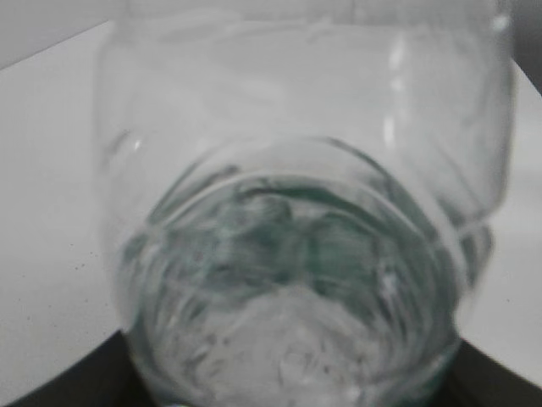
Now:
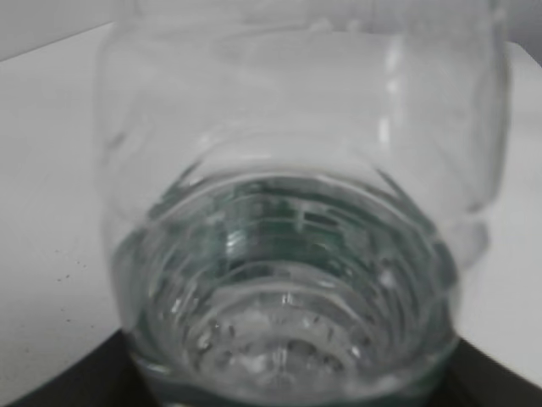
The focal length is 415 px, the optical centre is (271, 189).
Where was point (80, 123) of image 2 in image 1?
[86, 127]
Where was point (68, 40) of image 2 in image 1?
[66, 45]
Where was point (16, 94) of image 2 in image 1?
[24, 102]
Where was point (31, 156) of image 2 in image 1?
[45, 160]
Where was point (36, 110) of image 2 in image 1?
[44, 117]
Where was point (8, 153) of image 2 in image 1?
[24, 159]
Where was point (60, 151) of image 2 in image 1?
[70, 154]
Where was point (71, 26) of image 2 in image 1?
[68, 31]
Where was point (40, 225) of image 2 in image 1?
[59, 221]
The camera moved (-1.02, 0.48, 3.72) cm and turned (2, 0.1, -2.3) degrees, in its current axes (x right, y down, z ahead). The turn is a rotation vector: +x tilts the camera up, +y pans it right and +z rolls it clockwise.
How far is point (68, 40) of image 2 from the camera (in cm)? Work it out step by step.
Match in image 1: (66, 45)
Lens distortion: small
With the camera's turn undone = (66, 45) rotated by (-2, -0.1, 2.3) degrees = (73, 53)
Parallax in y = 53 - 40 = 13 px
Pixels from centre = 53 - 189 = -136 px
Depth = (focal length * move down - pixels from centre * move ahead) / parallax = (415 * 0.48 - (-136) * 3.72) / 13 = (199.2 - (-505.92)) / 13 = 705.12 / 13 = 54.2 cm
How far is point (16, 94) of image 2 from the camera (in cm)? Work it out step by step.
Match in image 1: (24, 102)
Lens distortion: small
With the camera's turn undone = (24, 102) rotated by (-2, -0.1, 2.3) degrees = (28, 107)
Parallax in y = 107 - 94 = 13 px
Pixels from centre = 107 - 189 = -82 px
Depth = (focal length * move down - pixels from centre * move ahead) / parallax = (415 * 0.48 - (-82) * 3.72) / 13 = (199.2 - (-305.04)) / 13 = 504.24 / 13 = 38.8 cm
